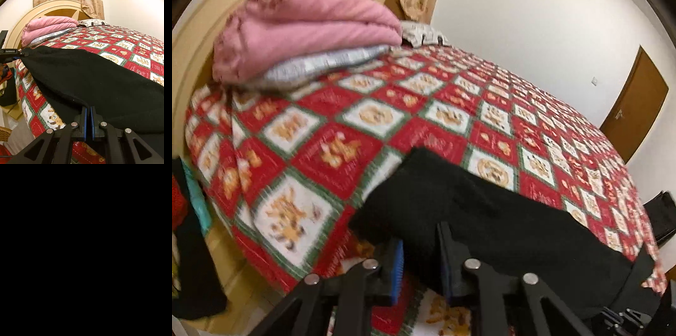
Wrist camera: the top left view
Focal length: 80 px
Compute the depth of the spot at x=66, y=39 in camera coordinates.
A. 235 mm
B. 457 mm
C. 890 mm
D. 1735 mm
B
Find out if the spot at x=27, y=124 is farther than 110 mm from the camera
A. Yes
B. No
A
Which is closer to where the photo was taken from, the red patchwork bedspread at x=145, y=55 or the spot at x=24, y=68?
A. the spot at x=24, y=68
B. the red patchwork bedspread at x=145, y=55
B
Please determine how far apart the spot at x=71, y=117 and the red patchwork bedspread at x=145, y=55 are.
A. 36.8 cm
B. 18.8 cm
A
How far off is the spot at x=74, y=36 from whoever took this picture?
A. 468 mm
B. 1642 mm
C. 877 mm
A
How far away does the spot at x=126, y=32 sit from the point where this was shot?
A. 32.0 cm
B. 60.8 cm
B
